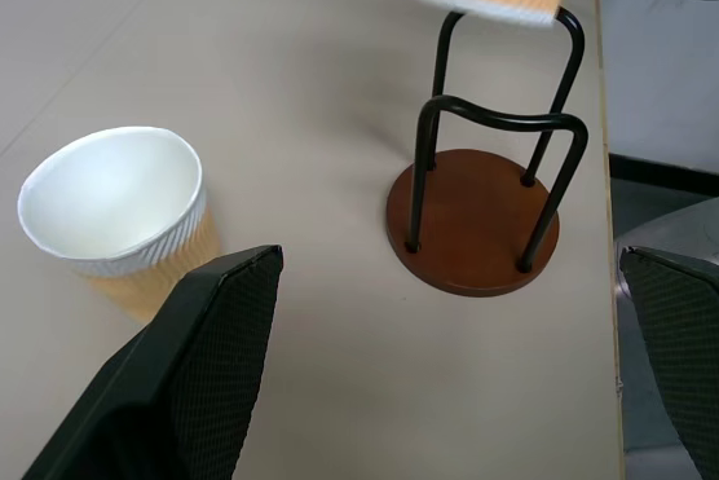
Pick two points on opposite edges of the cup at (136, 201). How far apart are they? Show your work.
Actual size ≈ 6.9 cm
Opposite edges: (70, 265), (192, 148)
Size in pixels = √((192 − 70)² + (265 − 148)²) = 169 px
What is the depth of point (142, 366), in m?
0.062
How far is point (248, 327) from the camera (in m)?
0.084
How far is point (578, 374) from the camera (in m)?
0.271
